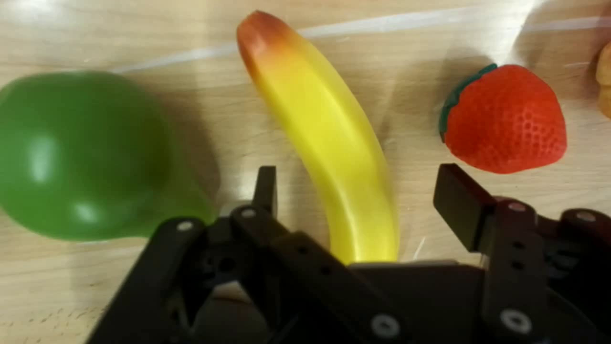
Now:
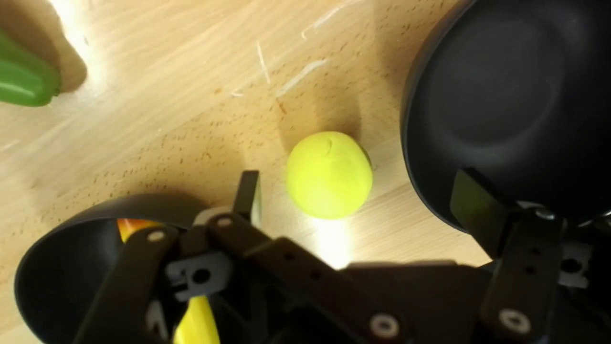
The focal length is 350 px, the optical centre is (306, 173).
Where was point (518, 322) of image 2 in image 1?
on the gripper
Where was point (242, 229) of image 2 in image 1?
on the gripper
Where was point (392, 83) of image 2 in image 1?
hidden
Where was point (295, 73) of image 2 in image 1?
hidden
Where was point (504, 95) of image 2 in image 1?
out of view
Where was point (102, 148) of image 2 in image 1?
hidden
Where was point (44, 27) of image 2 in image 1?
[211, 135]
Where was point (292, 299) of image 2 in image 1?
on the gripper
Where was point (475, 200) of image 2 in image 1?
on the gripper
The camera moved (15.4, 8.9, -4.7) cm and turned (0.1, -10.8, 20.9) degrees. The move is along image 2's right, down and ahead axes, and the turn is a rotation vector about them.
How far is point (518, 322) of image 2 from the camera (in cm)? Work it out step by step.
Match in image 1: it moves with the camera, so can't triangulate
Depth by eye: about 6.9 cm
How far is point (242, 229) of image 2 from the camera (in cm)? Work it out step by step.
Match in image 1: it moves with the camera, so can't triangulate
Depth by eye: about 10.6 cm
